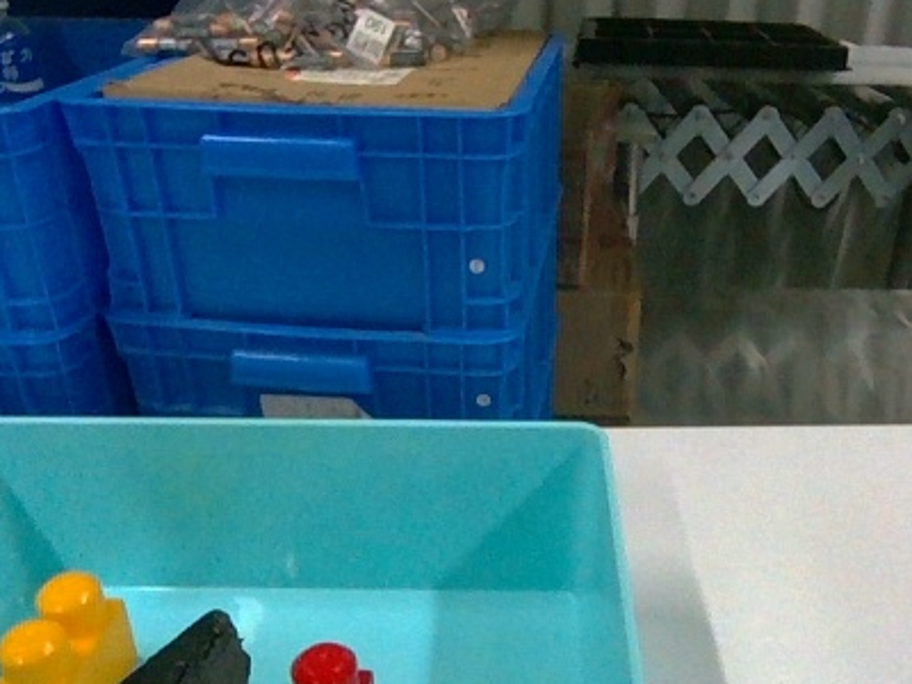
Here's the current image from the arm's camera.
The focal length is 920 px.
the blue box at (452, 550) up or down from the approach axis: down
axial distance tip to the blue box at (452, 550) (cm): 29.2
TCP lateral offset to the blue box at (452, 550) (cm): 5.5 left
